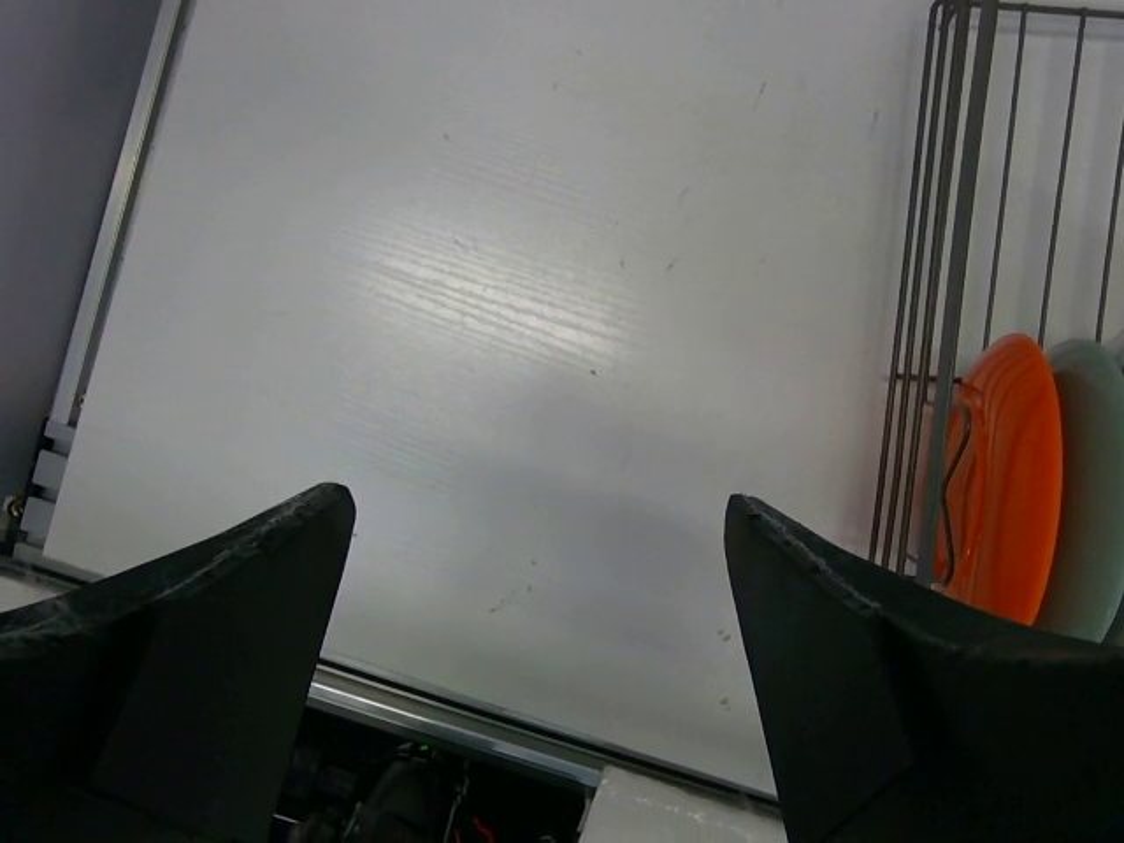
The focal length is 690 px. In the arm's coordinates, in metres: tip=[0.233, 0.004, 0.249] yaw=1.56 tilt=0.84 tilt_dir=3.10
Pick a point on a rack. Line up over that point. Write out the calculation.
Rack: at (1012, 206)
Going straight down, the gripper lands at: (542, 438)
Gap right in the picture ≈ 0.256 m
Gap up in the picture ≈ 0.129 m
Picture right, in the arm's axes = (cos(yaw), sin(yaw)) = (cos(1.56), sin(1.56)) = (0.011, 1.000)
Picture up, in the arm's axes = (-sin(yaw), cos(yaw)) = (-1.000, 0.011)
Move = gap right × picture right + gap up × picture up = 0.256 × (0.011, 1.000) + 0.129 × (-1.000, 0.011) = (-0.126, 0.257) m
Goal = tip + move = (0.233, 0.004) + (-0.126, 0.257) = (0.107, 0.261) m
Length of the move = √((-0.126)² + 0.257²) = 0.286 m
Lined up to begin with (within 0.02 m)? 0.286 ≥ 0.02, so no
